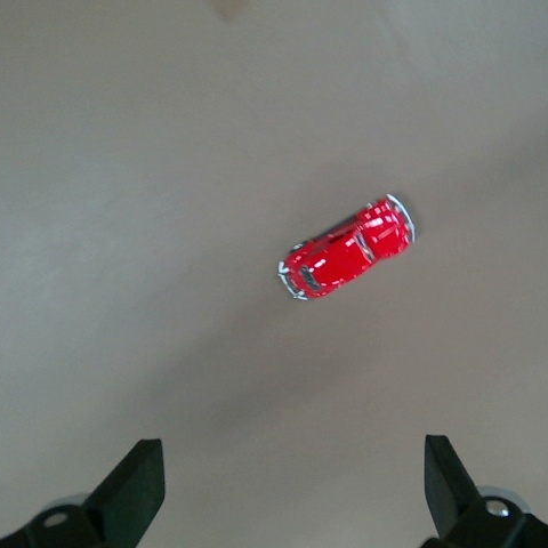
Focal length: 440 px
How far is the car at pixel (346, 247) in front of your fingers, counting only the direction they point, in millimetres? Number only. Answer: 187
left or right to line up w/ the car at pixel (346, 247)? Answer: right
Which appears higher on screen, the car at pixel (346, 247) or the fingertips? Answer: the car at pixel (346, 247)
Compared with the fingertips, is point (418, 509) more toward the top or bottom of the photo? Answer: bottom
